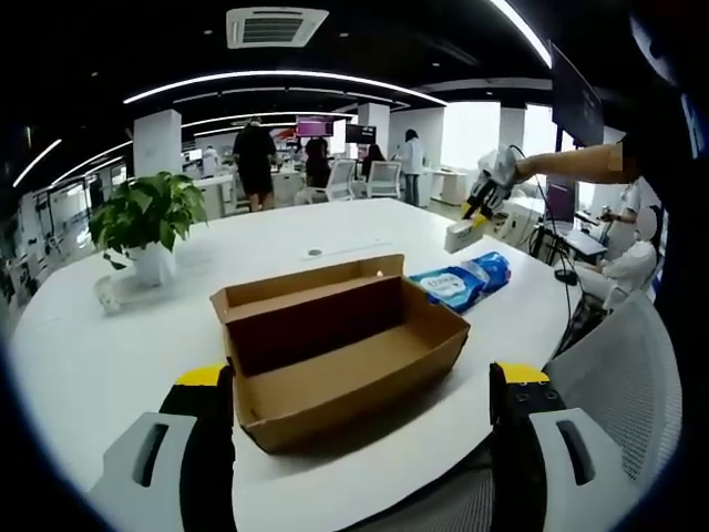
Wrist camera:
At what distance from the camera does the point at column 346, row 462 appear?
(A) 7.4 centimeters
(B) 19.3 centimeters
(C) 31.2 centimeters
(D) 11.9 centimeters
(B) 19.3 centimeters
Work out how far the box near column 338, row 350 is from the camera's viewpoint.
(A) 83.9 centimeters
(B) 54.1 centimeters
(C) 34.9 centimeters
(C) 34.9 centimeters
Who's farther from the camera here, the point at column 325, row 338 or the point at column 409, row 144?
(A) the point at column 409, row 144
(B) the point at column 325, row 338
(A) the point at column 409, row 144
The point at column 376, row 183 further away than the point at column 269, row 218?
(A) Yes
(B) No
(A) Yes
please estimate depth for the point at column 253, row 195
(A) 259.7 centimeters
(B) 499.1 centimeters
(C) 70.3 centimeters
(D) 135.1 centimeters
(A) 259.7 centimeters
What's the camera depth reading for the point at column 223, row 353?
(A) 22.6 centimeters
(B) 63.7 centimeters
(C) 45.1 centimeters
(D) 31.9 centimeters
(D) 31.9 centimeters
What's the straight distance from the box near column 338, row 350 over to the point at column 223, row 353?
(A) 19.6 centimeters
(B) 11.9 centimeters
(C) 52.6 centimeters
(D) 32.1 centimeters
(A) 19.6 centimeters
